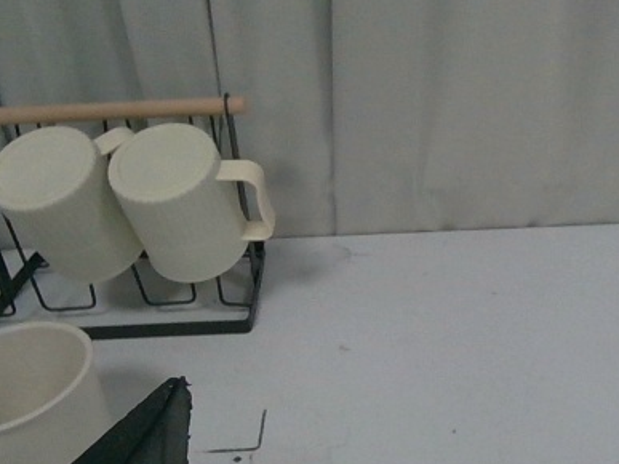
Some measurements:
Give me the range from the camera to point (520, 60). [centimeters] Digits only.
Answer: 52.9
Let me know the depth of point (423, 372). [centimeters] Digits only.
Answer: 47.4
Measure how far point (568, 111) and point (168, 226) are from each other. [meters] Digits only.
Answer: 0.361
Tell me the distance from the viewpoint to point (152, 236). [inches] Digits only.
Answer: 18.3
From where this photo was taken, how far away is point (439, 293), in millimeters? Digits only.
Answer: 559
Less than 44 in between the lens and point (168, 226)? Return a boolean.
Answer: true
